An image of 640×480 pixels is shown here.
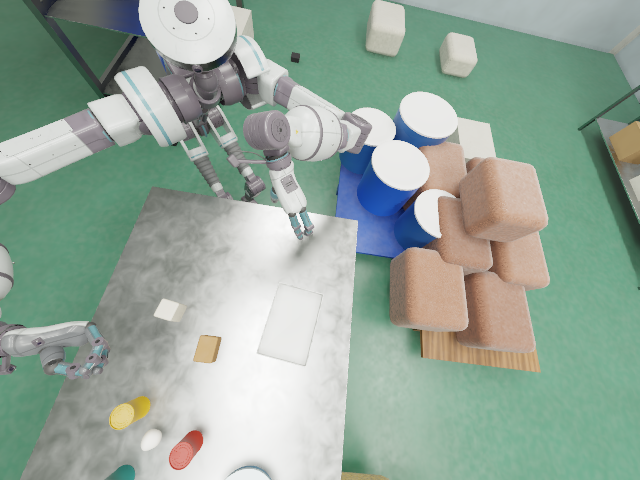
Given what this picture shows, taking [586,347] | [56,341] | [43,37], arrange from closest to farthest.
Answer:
[56,341] < [586,347] < [43,37]

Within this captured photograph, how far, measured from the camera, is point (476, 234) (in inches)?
58.05

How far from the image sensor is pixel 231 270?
0.942 m

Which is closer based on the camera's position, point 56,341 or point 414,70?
point 56,341

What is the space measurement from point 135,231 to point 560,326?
9.663ft

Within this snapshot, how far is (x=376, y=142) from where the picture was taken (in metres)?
1.750

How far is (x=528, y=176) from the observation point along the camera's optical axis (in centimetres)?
140.3

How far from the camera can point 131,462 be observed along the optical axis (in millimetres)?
706

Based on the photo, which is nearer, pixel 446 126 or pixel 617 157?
pixel 446 126

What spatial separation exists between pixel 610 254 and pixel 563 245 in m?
0.487

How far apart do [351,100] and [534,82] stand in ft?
8.457

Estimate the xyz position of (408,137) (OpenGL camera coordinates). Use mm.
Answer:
(658, 762, -1796)

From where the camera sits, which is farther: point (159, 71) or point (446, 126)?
point (159, 71)

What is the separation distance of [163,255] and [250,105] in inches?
27.29

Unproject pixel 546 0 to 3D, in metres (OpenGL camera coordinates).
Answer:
(3.022, 3.195, -3.225)

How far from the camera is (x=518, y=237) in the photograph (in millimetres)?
1440

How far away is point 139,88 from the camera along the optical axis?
0.729 meters

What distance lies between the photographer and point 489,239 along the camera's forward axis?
151.8cm

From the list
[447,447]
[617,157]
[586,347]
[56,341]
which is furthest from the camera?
[617,157]

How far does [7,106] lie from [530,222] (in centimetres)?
396.3

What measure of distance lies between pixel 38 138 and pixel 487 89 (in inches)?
156.14

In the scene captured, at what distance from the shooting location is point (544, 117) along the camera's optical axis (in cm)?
290.7

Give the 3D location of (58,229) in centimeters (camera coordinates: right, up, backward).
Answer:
(-186.7, 7.5, -172.5)
